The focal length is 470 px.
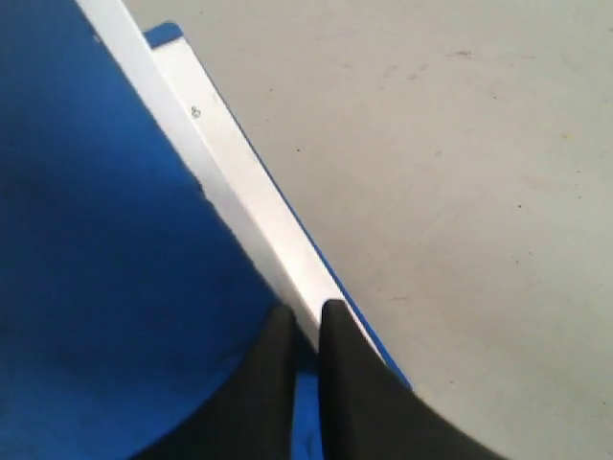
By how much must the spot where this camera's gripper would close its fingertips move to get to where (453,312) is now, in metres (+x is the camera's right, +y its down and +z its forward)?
(0.065, 0.012, 0.092)

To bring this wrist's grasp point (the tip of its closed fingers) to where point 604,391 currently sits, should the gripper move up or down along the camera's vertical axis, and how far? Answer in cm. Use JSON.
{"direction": "down", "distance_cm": 3.5}

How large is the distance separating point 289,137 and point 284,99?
0.094 feet

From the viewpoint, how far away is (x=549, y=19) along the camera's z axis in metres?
0.252

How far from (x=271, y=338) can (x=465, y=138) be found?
0.182 metres

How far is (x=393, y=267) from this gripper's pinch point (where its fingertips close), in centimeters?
11.7

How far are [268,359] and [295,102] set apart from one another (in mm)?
224

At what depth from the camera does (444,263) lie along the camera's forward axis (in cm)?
22.2

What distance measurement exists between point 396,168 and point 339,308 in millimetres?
152

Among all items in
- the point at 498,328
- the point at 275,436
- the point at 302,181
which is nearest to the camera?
the point at 275,436

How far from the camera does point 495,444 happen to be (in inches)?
7.37

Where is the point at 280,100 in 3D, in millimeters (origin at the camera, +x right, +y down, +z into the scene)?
(-16, -70, 296)

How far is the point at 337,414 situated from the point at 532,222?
174 millimetres

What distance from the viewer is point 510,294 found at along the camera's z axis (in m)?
0.206

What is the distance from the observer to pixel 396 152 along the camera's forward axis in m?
0.253

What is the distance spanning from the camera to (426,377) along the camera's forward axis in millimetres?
205

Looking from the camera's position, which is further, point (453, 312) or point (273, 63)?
point (273, 63)

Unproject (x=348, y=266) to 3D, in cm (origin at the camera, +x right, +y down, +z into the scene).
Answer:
(2.2, 2.8, 23.8)

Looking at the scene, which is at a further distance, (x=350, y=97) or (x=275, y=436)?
(x=350, y=97)

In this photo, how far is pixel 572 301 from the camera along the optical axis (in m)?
0.197

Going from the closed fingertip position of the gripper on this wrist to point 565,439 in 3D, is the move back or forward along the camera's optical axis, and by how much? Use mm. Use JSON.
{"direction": "forward", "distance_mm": 60}

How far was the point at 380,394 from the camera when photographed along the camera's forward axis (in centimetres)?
7.7

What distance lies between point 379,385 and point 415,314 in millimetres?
144

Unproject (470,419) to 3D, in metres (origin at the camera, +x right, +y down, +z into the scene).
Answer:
(0.067, 0.084, 0.193)

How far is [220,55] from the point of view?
321 millimetres

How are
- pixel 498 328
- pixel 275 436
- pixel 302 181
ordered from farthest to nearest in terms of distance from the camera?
pixel 302 181, pixel 498 328, pixel 275 436
